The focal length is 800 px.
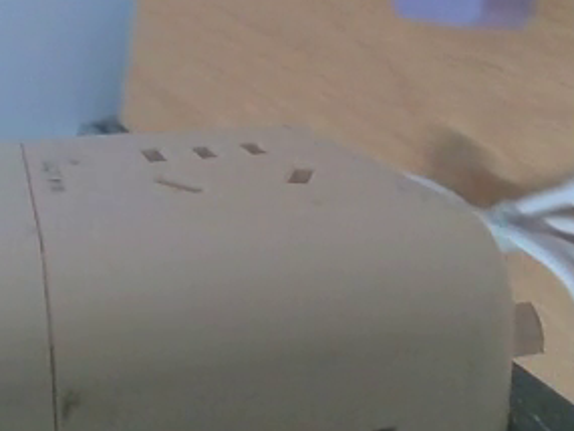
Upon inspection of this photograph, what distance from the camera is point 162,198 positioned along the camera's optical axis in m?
0.08

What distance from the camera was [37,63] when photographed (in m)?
0.65

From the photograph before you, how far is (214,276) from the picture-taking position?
0.07 meters

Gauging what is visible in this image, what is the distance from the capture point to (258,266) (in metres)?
0.07

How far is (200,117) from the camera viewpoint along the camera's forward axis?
0.54 m

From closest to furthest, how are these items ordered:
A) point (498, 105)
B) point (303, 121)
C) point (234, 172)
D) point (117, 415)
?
point (117, 415)
point (234, 172)
point (498, 105)
point (303, 121)

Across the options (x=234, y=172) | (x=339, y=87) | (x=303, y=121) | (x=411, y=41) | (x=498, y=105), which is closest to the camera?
(x=234, y=172)

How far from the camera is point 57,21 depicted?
639 mm

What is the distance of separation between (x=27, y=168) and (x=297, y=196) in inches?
1.24

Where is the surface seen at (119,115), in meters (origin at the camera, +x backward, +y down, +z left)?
(-0.716, -0.091, 0.154)

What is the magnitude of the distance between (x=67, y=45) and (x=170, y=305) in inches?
24.93

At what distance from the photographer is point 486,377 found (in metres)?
0.08

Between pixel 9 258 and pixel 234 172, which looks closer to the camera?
pixel 9 258

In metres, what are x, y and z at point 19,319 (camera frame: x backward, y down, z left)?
(-0.062, 0.008, 0.021)

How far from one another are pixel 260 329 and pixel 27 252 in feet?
0.07

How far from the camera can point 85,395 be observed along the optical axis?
0.06 m

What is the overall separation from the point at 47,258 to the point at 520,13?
284mm

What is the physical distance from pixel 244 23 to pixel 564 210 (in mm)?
244

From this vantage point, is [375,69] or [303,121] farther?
[303,121]

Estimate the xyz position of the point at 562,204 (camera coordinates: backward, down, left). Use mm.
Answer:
(-306, -5, -100)

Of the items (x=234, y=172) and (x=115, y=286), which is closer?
(x=115, y=286)

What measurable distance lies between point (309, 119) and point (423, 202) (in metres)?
0.37

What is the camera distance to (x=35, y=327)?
62mm
